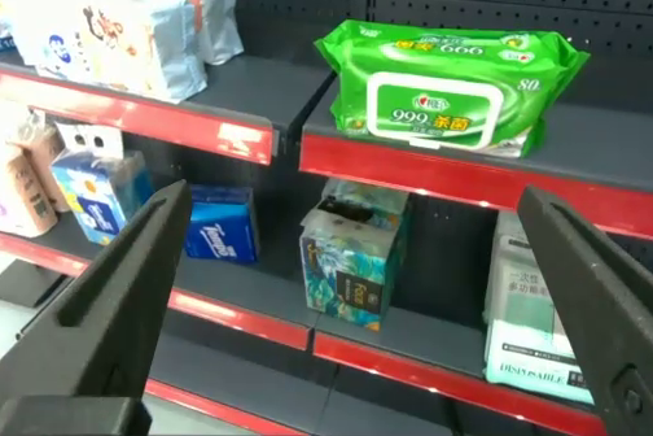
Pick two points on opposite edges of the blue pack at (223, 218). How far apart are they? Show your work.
Actual size ≈ 15.9 cm
Edge pixels: (221, 259), (226, 186)
Size in the image = sqrt((226 - 221)^2 + (259 - 186)^2) = 73 px
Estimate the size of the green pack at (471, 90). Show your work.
Actual size ≈ 19.2 cm
Edge pixels: (340, 83), (556, 96)
Size in the image = sqrt((556 - 340)^2 + (96 - 83)^2) = 216 px
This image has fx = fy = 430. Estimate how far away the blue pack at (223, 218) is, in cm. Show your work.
Distance = focal length * actual size / size in the image = 430 * 15.9 / 73 = 93.7 cm
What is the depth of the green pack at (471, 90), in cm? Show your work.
Distance = focal length * actual size / size in the image = 430 * 19.2 / 216 = 38.2 cm
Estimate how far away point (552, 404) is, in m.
0.64
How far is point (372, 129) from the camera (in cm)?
43.6
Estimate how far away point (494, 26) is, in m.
0.62
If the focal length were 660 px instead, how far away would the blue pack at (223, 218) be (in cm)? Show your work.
Distance = focal length * actual size / size in the image = 660 * 15.9 / 73 = 143.8 cm
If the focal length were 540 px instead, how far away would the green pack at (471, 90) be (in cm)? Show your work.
Distance = focal length * actual size / size in the image = 540 * 19.2 / 216 = 48.0 cm
